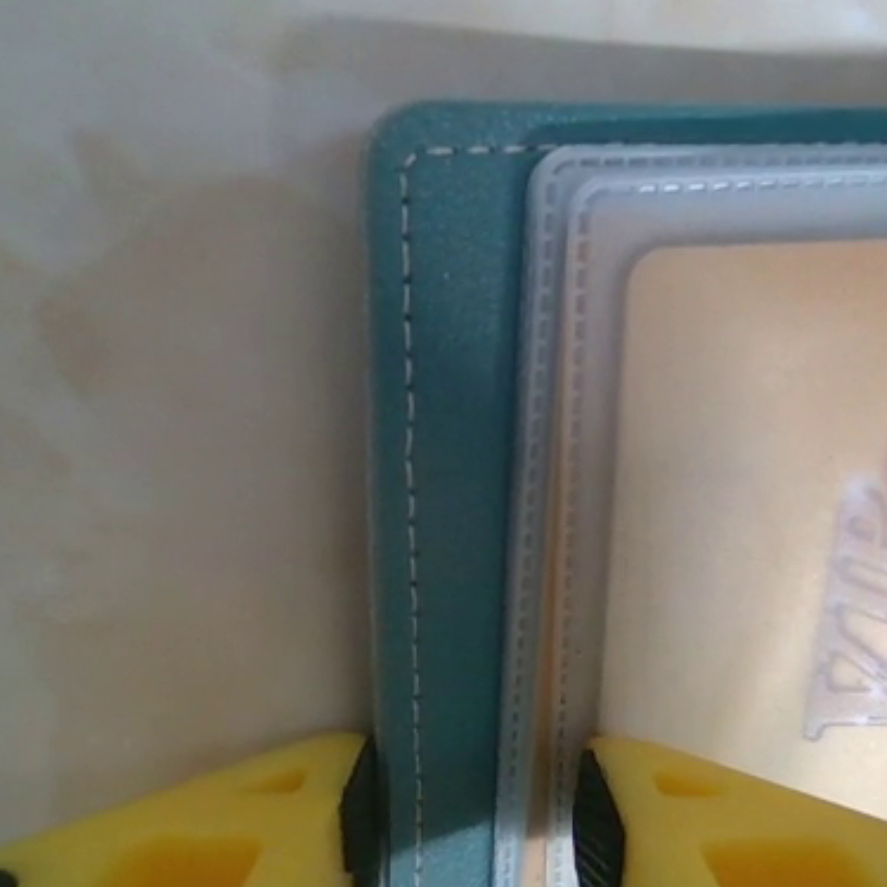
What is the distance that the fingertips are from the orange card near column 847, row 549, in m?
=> 0.042 meters
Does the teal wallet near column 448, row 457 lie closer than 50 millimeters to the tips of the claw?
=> yes
